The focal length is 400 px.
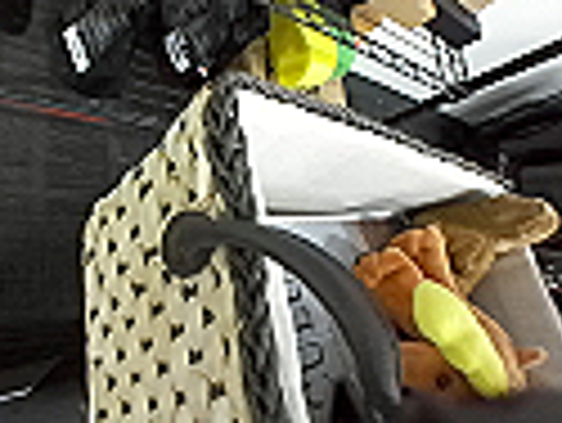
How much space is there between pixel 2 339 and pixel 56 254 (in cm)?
17.0

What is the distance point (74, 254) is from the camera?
0.802 metres

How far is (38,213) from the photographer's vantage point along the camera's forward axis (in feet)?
2.544

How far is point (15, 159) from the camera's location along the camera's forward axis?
0.771 meters

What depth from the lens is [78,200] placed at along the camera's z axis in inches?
32.66

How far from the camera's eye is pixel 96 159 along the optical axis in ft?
2.861

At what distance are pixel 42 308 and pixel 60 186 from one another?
23.9 centimetres

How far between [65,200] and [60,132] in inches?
5.62

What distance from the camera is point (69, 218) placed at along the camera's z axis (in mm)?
810

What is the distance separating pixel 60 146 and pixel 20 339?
0.380m

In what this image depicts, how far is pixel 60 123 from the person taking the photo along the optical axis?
0.841 meters

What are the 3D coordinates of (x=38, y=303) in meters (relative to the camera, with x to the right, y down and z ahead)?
(-0.447, 0.170, 0.742)

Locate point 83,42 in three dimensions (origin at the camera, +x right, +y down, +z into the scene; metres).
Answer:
(-0.410, -0.350, 0.849)

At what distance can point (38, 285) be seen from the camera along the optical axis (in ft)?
2.454

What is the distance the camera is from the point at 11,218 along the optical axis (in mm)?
745

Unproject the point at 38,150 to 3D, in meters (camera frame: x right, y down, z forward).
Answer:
(-0.477, -0.119, 0.800)
